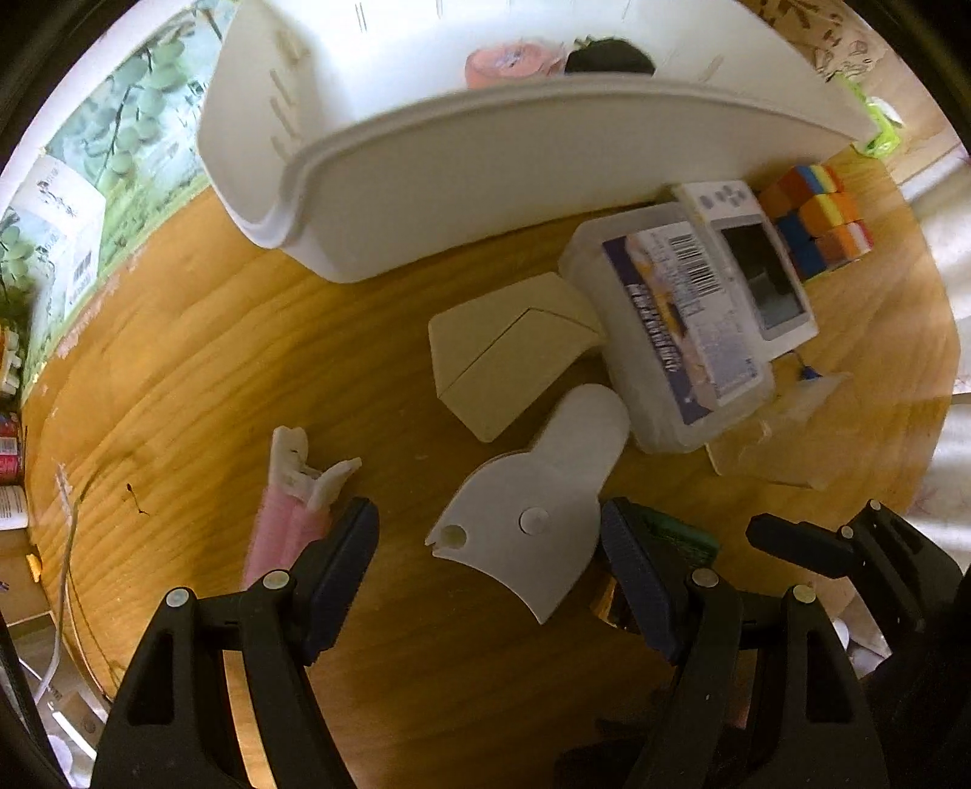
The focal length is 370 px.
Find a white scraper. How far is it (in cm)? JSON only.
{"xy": [533, 504], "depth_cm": 12.1}
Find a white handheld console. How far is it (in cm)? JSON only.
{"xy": [752, 260], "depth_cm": 12.7}
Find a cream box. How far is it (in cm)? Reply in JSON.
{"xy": [503, 358], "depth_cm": 12.1}
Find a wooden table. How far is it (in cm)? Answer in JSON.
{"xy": [200, 389], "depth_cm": 13.9}
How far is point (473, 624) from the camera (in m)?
0.135
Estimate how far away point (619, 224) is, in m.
0.116
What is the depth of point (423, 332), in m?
0.144
